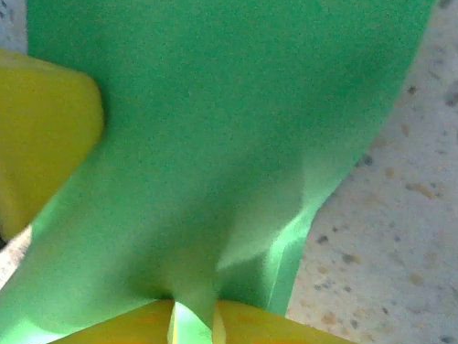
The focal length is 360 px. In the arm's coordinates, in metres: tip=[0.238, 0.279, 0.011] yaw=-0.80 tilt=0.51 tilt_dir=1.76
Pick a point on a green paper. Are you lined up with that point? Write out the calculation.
Green paper: at (249, 78)
Where the gripper would land: (196, 317)
Error right in the image ≈ 0.013 m
Error up in the image ≈ 0.060 m
Image right, in the arm's axes = (cos(yaw), sin(yaw)) = (cos(-0.80), sin(-0.80)) = (0.697, -0.717)
Image up, in the arm's axes = (-sin(yaw), cos(yaw)) = (0.717, 0.697)
Move = error right × image right + error up × image up = 0.013 × (0.697, -0.717) + 0.060 × (0.717, 0.697) = (0.052, 0.032) m
Goal = tip + move = (0.238, 0.279) + (0.052, 0.032) = (0.290, 0.311) m
Length of the move = √(0.052² + 0.032²) = 0.061 m
Lined up (within 0.02 m)? 0.061 ≥ 0.02, so no
